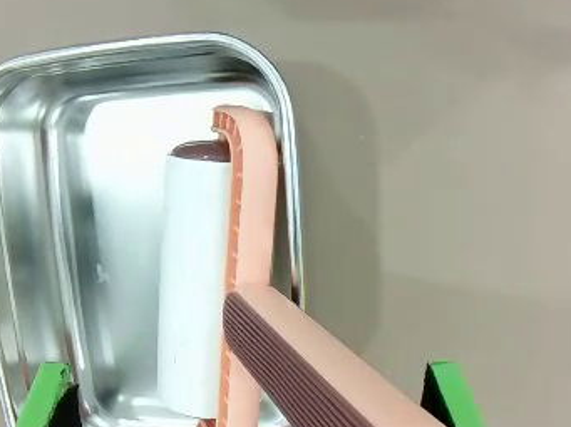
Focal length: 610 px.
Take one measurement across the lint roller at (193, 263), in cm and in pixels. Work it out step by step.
True span ≈ 10.4 cm
Edge pixels: (186, 413), (199, 142)
Apparent span = √((199 - 186)² + (413 - 142)²) = 271 px
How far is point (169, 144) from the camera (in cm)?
25.4
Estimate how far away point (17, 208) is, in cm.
24.1
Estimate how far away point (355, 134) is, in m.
0.241
